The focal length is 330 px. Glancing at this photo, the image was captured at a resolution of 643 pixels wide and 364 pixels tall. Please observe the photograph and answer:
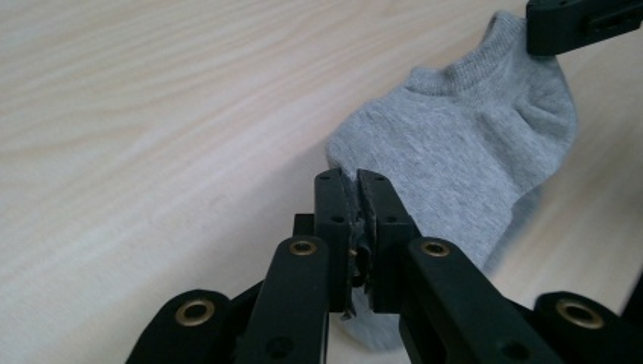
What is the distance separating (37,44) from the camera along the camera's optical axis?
19.0cm

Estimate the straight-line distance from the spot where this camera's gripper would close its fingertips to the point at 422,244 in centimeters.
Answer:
4.5

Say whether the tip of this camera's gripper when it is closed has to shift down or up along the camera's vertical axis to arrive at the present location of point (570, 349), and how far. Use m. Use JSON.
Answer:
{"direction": "down", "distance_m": 0.018}

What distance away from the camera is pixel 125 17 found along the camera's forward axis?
0.213 meters

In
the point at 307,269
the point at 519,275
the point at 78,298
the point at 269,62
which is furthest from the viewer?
the point at 269,62

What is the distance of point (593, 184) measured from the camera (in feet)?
0.722

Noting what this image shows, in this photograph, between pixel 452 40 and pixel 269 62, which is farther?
pixel 452 40

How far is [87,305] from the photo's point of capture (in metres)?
0.134

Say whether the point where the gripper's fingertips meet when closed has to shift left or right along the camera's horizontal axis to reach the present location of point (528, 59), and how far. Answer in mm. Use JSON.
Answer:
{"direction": "right", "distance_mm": 84}

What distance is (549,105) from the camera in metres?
0.145

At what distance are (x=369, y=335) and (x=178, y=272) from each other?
0.088m

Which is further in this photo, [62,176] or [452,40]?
[452,40]

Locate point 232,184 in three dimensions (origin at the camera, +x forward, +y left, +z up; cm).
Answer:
(17.2, 4.6, -0.1)

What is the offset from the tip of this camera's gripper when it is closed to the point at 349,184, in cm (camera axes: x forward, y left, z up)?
(-0.8, 0.1, 0.7)

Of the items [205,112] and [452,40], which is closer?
[205,112]

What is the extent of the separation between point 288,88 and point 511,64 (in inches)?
4.87

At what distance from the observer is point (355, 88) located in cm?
22.1

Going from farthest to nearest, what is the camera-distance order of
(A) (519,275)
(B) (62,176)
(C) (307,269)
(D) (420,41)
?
1. (D) (420,41)
2. (A) (519,275)
3. (B) (62,176)
4. (C) (307,269)

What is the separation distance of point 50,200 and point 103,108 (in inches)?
2.23

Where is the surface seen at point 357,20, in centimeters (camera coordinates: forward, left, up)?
(25.6, -2.8, 12.6)

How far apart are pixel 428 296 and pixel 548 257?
0.553 feet

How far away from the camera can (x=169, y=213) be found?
0.158m

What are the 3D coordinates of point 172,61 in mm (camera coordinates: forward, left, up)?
(203, 93, 75)

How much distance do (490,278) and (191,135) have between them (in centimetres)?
17.8

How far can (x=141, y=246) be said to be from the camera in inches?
5.87

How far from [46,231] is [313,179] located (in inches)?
4.93

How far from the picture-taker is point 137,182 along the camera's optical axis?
16.2 cm
